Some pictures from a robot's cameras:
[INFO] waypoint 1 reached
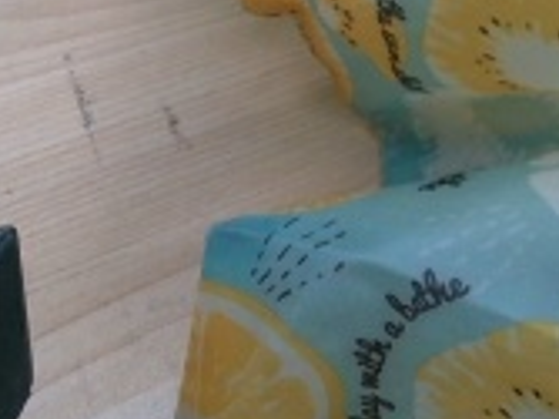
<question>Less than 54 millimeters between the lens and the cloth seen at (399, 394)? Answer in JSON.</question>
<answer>{"estimate": false}</answer>
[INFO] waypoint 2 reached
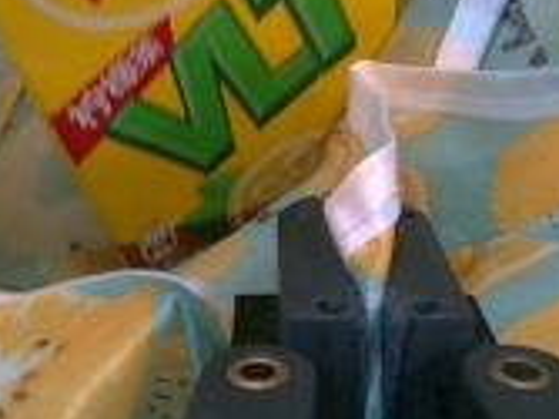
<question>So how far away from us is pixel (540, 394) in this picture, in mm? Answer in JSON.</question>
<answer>{"estimate_mm": 66}</answer>
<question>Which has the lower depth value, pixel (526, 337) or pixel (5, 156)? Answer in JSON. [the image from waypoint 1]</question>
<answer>{"estimate": "pixel (526, 337)"}</answer>
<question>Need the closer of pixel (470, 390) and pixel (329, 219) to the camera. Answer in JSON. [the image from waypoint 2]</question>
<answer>{"estimate": "pixel (470, 390)"}</answer>
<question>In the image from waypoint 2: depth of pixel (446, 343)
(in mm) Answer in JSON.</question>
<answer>{"estimate_mm": 76}</answer>
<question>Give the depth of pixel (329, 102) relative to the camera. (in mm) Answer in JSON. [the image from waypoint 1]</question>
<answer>{"estimate_mm": 190}</answer>
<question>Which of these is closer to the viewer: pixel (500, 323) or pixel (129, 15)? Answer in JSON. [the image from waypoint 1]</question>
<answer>{"estimate": "pixel (500, 323)"}</answer>
